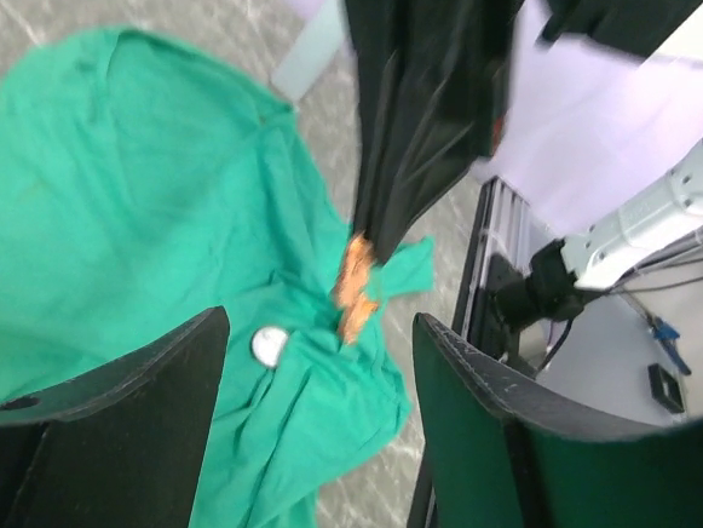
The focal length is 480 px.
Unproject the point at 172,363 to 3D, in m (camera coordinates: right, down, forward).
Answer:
(-0.039, 0.022, 0.101)

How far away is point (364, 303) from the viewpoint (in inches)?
8.06

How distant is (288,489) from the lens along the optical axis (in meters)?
0.37

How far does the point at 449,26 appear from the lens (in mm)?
175

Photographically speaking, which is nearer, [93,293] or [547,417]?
[547,417]

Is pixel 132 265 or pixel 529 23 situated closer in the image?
pixel 132 265

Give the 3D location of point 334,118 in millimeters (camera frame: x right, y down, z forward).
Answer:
(-24, -204, 665)

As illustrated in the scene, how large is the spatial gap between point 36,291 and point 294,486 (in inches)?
9.66

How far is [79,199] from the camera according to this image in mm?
386

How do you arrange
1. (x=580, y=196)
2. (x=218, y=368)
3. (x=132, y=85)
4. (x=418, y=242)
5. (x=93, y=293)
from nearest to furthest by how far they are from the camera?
(x=218, y=368) < (x=93, y=293) < (x=132, y=85) < (x=418, y=242) < (x=580, y=196)

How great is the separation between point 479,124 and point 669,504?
0.674ft

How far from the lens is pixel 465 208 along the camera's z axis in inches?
30.28

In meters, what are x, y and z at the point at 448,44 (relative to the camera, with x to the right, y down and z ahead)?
(0.036, -0.082, 0.178)

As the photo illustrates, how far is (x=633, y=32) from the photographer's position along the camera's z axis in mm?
256

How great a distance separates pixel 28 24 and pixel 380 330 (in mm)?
452

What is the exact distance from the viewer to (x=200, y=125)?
0.51m

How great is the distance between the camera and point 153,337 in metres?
0.38

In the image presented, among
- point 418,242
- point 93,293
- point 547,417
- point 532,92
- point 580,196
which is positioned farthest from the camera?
point 580,196

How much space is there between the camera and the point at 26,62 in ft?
1.34

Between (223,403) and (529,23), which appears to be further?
(529,23)

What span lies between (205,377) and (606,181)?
0.87 meters

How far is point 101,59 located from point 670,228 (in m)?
0.59

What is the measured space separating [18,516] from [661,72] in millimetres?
851
